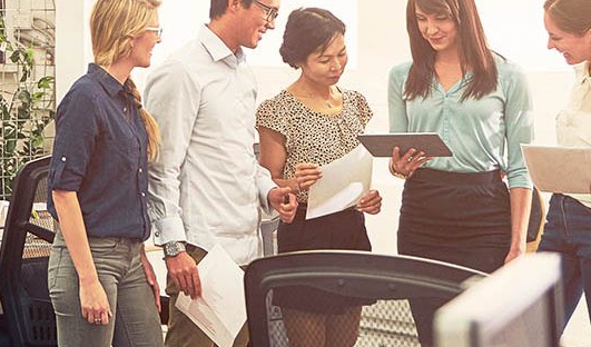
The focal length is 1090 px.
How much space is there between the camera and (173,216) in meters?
2.87

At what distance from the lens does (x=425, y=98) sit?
3.16 meters

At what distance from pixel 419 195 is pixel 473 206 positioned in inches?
6.5

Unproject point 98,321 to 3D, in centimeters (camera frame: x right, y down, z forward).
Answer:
(-50, 38, 278)

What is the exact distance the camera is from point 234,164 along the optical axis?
2.97 m

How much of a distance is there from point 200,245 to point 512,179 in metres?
0.93

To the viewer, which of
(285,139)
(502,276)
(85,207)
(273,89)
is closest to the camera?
(502,276)

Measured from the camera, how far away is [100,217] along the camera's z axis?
2.77m

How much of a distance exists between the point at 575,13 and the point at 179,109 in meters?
1.18

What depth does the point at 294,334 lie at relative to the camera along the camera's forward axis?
1.72 meters

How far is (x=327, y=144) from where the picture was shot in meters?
3.27

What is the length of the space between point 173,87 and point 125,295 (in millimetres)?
560

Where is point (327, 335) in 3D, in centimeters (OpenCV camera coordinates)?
(5, 23, 154)

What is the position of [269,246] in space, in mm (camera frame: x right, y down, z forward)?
(-94, 268, 4030)

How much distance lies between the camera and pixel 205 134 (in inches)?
116

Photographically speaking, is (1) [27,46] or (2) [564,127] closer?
(2) [564,127]

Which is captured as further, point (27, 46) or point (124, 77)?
point (27, 46)

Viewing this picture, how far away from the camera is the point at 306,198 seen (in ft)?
10.5

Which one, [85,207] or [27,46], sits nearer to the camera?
[85,207]

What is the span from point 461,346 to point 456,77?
2.62 meters

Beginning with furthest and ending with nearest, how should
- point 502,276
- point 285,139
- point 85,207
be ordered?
point 285,139 → point 85,207 → point 502,276

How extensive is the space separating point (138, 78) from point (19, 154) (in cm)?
79

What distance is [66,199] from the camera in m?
2.71
